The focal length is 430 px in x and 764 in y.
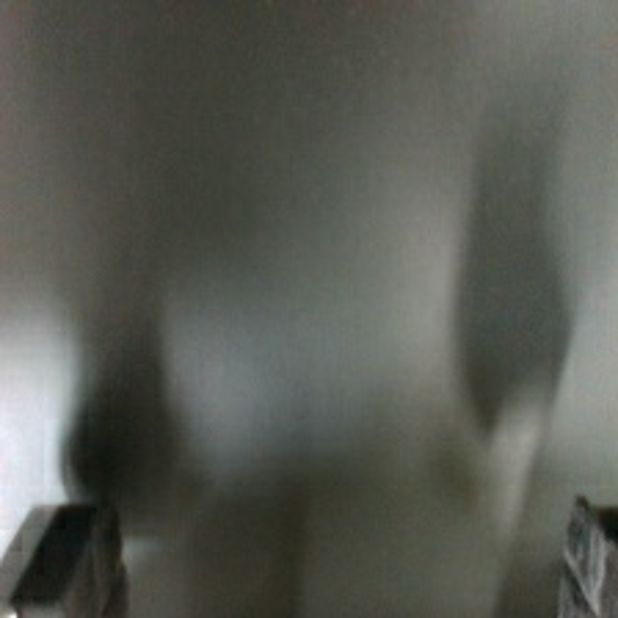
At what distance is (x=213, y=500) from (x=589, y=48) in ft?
0.26

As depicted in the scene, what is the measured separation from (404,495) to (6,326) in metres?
0.07

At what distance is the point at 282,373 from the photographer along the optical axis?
7.9cm

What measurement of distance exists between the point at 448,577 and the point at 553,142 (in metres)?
0.06

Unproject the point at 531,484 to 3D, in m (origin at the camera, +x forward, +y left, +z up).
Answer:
(0.095, -0.047, -0.022)

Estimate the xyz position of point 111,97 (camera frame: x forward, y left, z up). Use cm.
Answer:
(6.2, 2.8, 1.6)

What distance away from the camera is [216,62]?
62 mm

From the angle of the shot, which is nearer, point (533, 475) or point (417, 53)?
point (417, 53)

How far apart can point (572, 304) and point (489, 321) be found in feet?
0.05

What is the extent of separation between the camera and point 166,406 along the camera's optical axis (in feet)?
0.26

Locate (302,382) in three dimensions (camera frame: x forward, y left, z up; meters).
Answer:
(0.080, 0.002, -0.008)

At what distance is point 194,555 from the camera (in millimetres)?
91

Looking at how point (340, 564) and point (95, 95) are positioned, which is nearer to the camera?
point (95, 95)

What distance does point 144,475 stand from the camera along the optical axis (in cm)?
8.3

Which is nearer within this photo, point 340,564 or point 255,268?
point 255,268

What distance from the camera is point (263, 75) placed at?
0.206ft

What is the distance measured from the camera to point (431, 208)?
0.238ft

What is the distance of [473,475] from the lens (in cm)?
9.2

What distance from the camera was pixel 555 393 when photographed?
0.09m

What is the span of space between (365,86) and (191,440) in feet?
0.16

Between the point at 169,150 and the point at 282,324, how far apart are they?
0.97 inches
